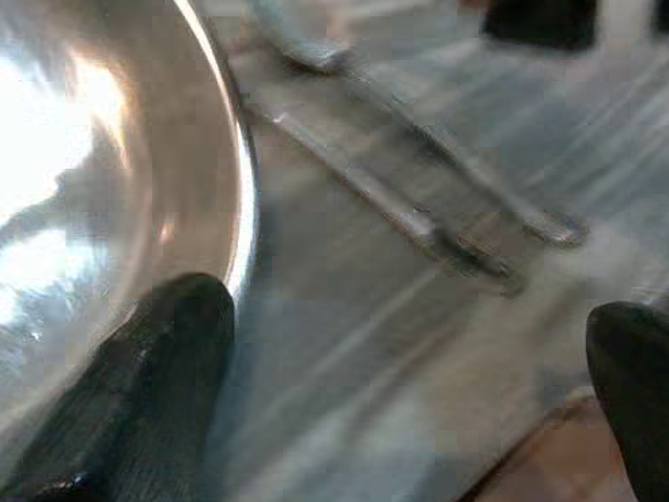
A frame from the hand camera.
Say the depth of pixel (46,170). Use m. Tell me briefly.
Roughly 0.136 m.
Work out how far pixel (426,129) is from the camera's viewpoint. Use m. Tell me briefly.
About 0.202 m from the camera.
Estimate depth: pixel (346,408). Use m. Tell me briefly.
Somewhere near 0.115 m.
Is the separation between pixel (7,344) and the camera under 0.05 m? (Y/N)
N
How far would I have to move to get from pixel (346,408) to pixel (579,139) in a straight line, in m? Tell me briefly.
0.161 m
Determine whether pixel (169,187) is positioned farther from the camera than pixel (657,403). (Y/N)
Y
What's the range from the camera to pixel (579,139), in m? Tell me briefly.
Estimated at 0.218 m.
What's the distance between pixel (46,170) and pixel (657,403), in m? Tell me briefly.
That's roughly 0.136 m.
